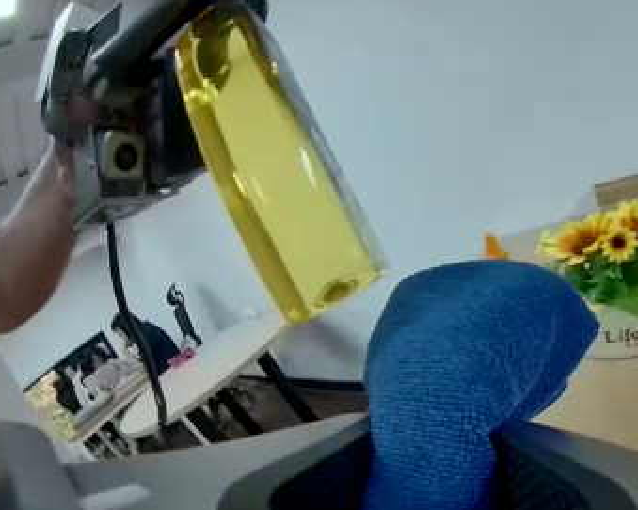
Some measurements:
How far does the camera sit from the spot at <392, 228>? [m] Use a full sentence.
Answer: The spot at <392, 228> is at a depth of 1.092m.
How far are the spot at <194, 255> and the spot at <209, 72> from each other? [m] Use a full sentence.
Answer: distance from the spot at <194, 255> to the spot at <209, 72> is roughly 2.462m
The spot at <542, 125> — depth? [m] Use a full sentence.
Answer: From the viewpoint of this photo, the spot at <542, 125> is 0.591m away.
